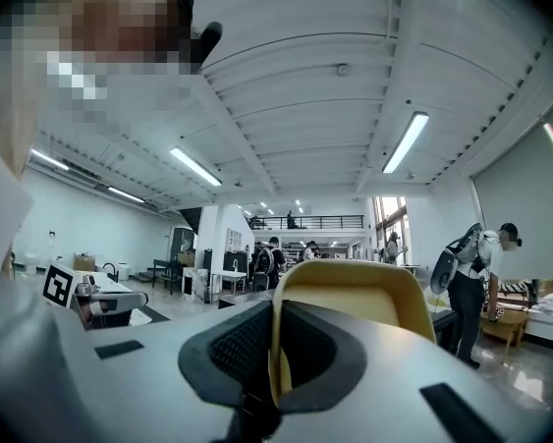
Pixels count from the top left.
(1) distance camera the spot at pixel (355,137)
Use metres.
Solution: 1.813 metres
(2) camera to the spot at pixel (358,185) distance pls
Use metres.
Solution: 2.785 metres
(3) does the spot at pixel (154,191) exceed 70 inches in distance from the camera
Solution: Yes
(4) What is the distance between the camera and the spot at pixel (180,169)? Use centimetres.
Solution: 278.2 centimetres
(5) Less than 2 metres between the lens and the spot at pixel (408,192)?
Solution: No
